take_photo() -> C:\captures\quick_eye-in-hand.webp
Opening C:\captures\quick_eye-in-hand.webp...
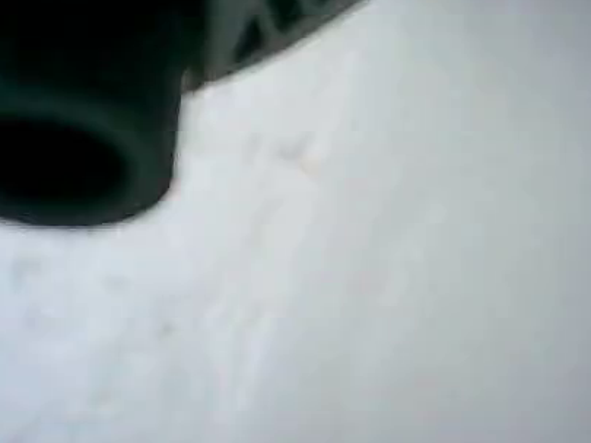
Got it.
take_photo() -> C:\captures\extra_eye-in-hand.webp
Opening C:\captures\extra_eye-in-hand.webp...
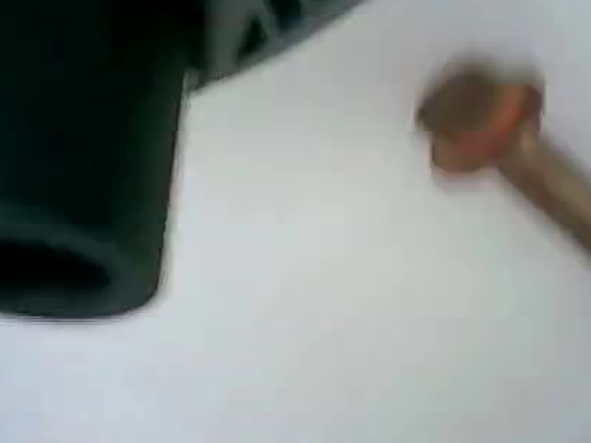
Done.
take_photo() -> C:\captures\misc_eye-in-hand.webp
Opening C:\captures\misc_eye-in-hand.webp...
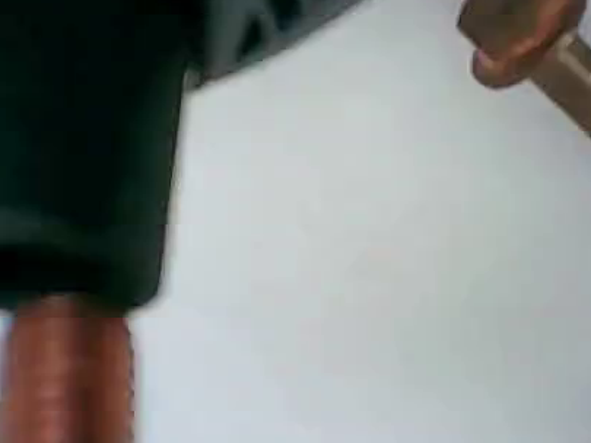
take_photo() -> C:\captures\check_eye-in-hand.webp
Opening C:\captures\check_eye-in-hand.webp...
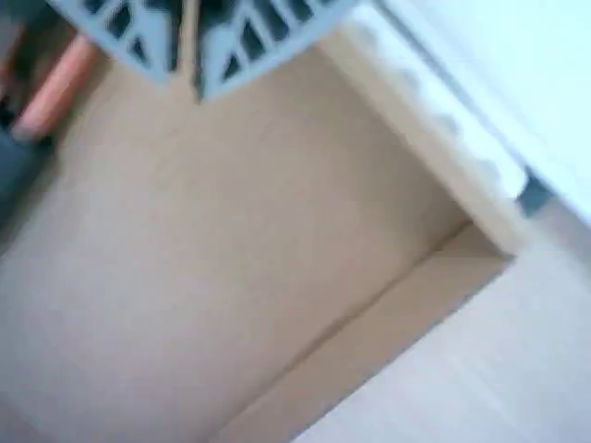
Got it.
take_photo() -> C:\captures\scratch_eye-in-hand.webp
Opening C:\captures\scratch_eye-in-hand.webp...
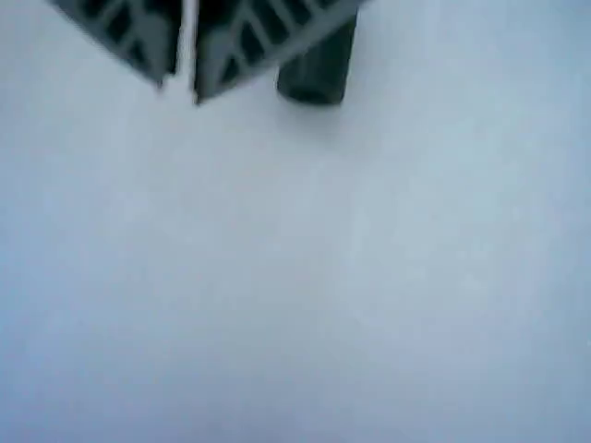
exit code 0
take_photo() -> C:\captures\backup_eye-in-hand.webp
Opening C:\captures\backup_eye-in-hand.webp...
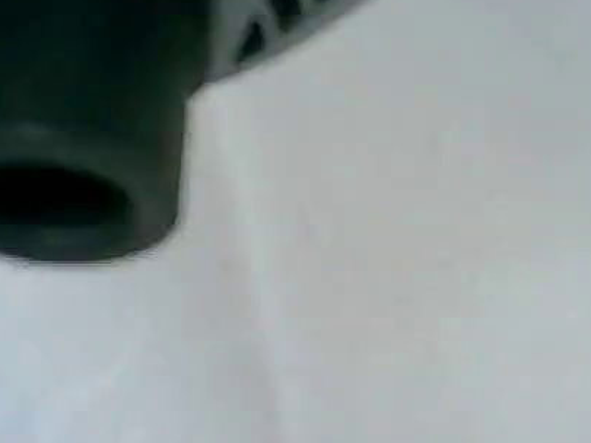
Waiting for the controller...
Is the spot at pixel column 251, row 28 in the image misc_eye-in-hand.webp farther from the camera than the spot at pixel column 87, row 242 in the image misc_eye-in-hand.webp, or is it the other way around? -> The spot at pixel column 251, row 28 in the image misc_eye-in-hand.webp.
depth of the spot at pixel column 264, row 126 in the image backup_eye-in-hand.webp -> 23.7 cm.
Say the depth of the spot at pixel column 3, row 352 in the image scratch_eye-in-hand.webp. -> 27.1 cm.
